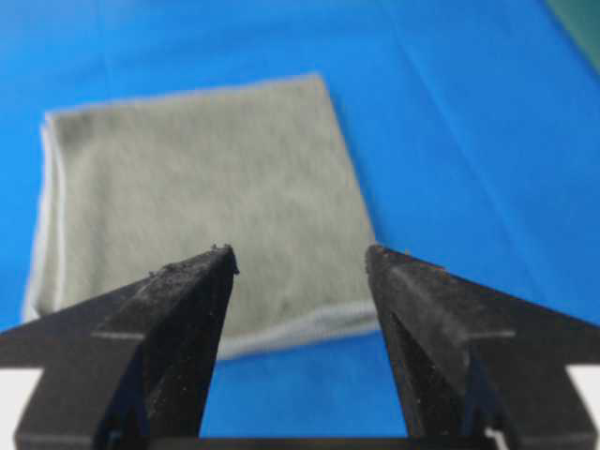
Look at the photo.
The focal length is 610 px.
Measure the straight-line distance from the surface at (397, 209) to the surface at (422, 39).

20.6 centimetres

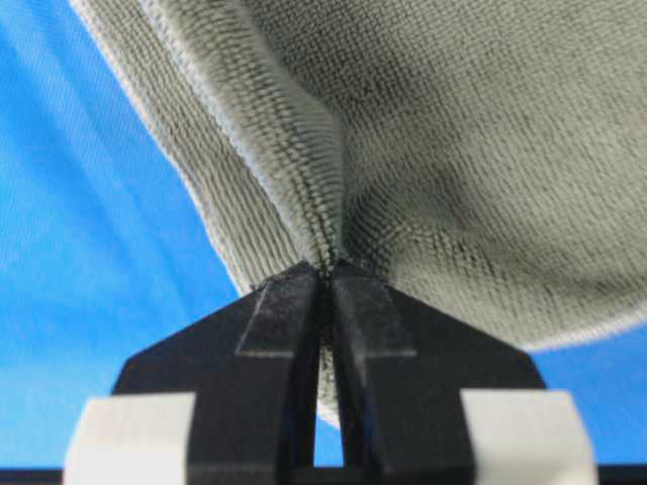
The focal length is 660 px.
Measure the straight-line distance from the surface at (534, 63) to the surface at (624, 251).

5.9 centimetres

